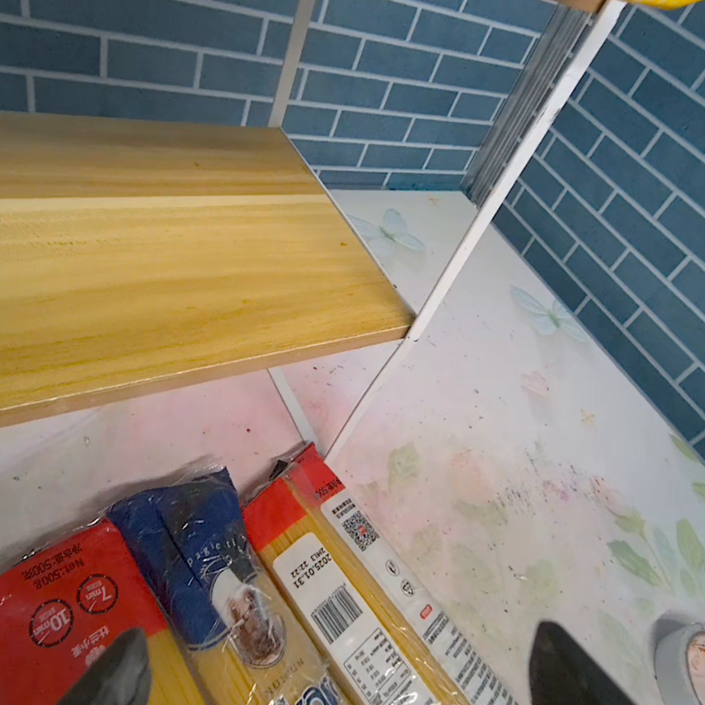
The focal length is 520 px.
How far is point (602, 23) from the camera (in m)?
0.20
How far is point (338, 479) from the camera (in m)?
0.39
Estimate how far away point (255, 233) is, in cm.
31.0
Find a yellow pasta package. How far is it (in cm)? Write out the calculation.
Position in the image: (436, 698)
Opposite edges: (338, 674), (431, 598)
Apparent span = √((431 − 338)² + (674 − 598)²) = 120 px
Real span ≈ 7.8 cm
Depth = focal length × real span ÷ apparent span = 520 × 7.8 ÷ 120 = 33.8 cm
